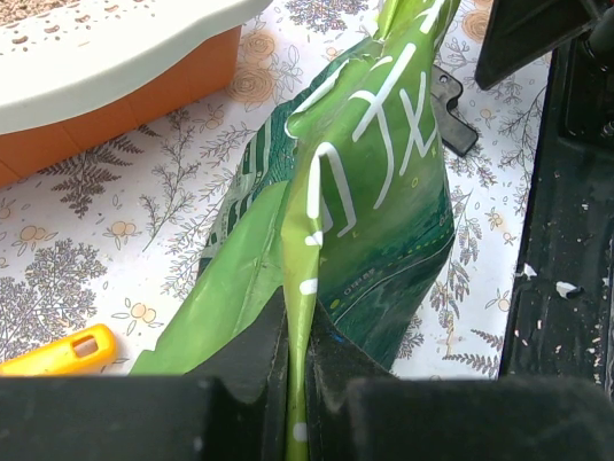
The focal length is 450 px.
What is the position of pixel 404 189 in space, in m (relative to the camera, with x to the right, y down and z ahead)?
(0.033, -0.014, 0.153)

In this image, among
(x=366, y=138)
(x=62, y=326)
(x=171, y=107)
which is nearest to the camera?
(x=366, y=138)

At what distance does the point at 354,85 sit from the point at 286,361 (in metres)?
0.085

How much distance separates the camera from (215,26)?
250 mm

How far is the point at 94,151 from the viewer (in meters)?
0.329

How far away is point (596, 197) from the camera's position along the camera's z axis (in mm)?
347

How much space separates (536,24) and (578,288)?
0.177 meters

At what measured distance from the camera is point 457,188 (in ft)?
1.113

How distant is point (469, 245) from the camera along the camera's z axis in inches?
12.63

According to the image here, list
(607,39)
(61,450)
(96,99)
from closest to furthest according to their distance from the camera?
1. (61,450)
2. (96,99)
3. (607,39)

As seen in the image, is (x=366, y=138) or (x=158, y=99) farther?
(x=158, y=99)

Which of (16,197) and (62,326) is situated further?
(16,197)

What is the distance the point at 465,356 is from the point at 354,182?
0.205 m

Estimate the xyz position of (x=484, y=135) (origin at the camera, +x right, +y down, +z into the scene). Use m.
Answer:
(0.142, -0.075, 0.361)

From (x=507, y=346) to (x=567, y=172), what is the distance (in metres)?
0.154

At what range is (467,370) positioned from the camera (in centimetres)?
28.5

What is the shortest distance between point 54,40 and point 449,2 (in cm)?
18.9

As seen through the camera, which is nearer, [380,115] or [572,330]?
[380,115]

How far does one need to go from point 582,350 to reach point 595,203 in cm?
11.7

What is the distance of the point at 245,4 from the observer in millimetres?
252

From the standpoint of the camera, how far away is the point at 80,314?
0.922 feet

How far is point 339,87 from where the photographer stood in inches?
5.61

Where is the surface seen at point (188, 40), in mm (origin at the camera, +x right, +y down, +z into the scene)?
(-64, -102, 243)
